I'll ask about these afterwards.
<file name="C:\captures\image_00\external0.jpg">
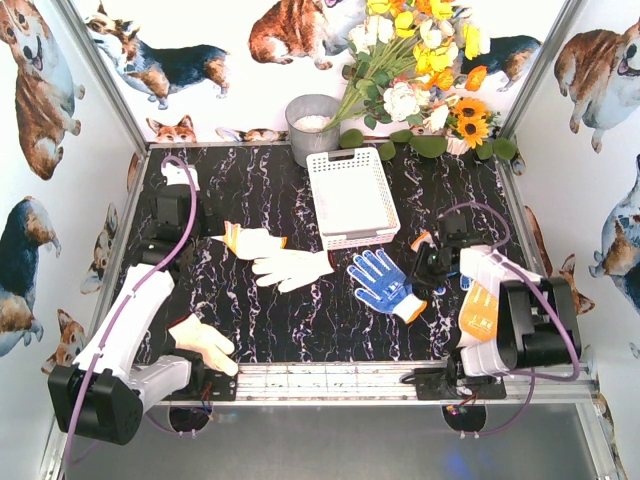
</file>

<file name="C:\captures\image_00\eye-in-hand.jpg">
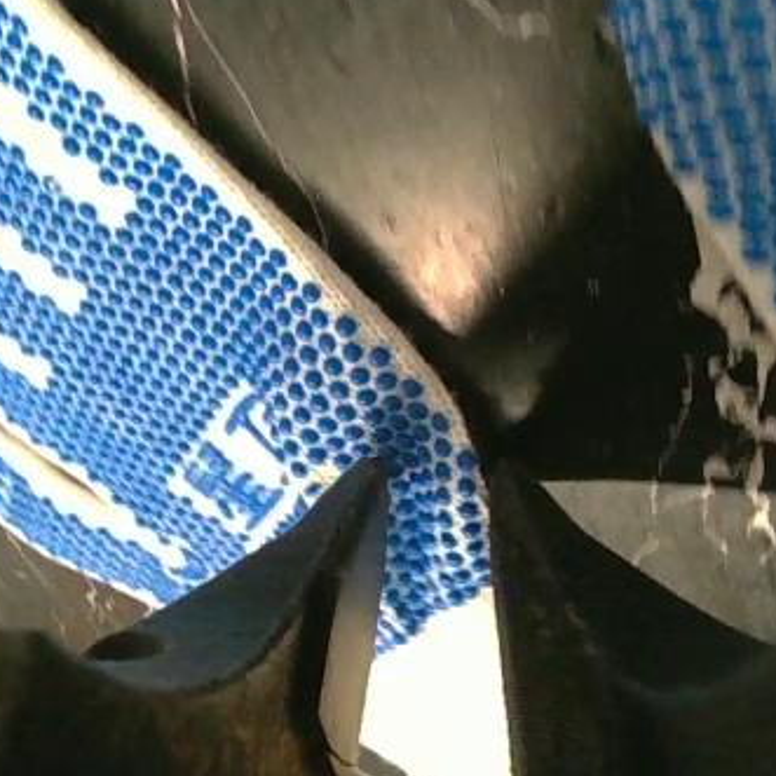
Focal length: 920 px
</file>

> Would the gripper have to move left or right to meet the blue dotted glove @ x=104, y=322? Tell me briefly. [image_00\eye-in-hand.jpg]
Left for the blue dotted glove @ x=104, y=322.
